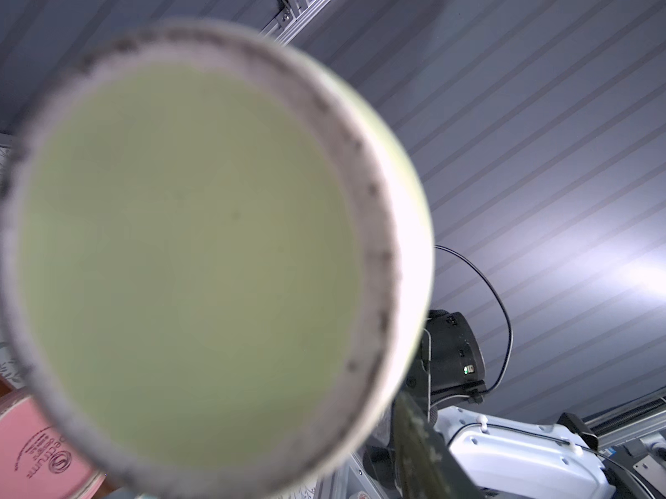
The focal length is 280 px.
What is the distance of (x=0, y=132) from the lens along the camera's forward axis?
393 millimetres

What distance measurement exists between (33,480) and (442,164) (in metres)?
0.645

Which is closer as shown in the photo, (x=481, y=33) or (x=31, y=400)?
(x=31, y=400)

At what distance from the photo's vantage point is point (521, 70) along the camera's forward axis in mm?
526

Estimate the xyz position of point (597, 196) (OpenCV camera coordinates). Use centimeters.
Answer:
(49.4, -9.3, 54.1)

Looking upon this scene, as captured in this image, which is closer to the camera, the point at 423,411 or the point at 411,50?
the point at 423,411

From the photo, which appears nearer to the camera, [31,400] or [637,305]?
[31,400]

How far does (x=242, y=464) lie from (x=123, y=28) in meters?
0.543

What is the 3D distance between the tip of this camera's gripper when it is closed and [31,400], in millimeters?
221

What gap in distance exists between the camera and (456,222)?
588mm

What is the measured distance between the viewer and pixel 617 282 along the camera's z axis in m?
0.563

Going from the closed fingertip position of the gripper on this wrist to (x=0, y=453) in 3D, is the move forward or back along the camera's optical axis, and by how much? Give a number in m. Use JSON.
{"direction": "forward", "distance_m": 0.066}

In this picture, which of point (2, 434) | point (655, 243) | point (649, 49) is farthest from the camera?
point (655, 243)

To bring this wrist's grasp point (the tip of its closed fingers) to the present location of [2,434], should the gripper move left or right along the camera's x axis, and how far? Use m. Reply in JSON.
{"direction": "left", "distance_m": 0.198}

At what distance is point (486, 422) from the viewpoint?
30.3 centimetres

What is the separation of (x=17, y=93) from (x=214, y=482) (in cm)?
56.6

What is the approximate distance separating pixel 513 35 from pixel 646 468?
86.4cm

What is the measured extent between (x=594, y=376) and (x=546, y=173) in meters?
0.412

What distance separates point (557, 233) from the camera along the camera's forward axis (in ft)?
1.846

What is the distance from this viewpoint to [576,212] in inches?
21.70

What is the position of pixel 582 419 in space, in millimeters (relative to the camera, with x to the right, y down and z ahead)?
(538, 343, 621)

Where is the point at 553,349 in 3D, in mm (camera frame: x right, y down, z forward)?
(462, 196, 603)

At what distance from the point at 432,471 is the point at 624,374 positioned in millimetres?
804

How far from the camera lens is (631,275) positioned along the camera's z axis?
0.558 m

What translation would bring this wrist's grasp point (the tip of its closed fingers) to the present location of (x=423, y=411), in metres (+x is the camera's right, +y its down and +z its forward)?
(0.064, 0.049, 0.094)

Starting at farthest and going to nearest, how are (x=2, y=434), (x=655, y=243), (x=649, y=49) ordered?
1. (x=655, y=243)
2. (x=649, y=49)
3. (x=2, y=434)

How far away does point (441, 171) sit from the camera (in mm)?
577
